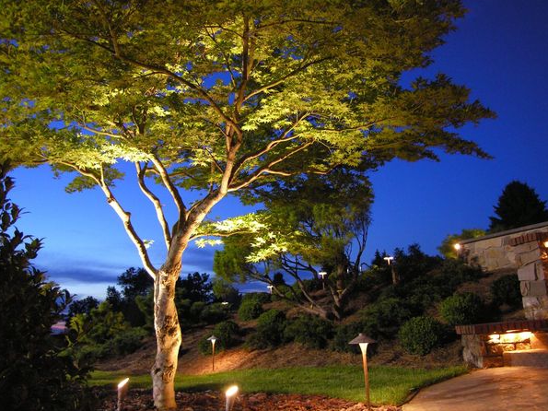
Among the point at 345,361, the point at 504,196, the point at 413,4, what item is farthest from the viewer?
the point at 504,196

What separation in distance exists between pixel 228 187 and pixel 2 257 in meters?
5.46

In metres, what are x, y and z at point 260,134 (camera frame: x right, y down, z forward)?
(-0.28, -1.45, 8.85)

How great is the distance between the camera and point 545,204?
2138 centimetres

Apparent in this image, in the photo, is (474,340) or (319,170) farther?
(319,170)

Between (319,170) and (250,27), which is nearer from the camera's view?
(250,27)

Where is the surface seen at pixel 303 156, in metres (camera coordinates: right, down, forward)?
(0.60, -1.00, 8.79)

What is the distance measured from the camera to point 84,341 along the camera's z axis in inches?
107

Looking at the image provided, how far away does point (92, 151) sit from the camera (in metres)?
6.61

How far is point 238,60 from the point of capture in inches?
296

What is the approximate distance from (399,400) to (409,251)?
10345mm

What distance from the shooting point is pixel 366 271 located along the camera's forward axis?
614 inches

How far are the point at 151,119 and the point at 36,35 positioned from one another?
304 cm

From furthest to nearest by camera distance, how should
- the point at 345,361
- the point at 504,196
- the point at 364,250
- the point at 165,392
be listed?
the point at 504,196 > the point at 364,250 > the point at 345,361 > the point at 165,392

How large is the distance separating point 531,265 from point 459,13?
4.58 metres

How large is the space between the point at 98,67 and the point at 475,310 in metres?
8.46

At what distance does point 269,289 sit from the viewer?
21085mm

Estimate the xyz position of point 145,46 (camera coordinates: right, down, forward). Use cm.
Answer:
(-157, -195, 538)

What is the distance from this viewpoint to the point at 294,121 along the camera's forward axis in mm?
7748

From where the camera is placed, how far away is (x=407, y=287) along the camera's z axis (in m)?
12.9

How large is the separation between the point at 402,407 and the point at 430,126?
4092mm

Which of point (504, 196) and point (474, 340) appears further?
point (504, 196)

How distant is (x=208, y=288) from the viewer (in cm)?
3188
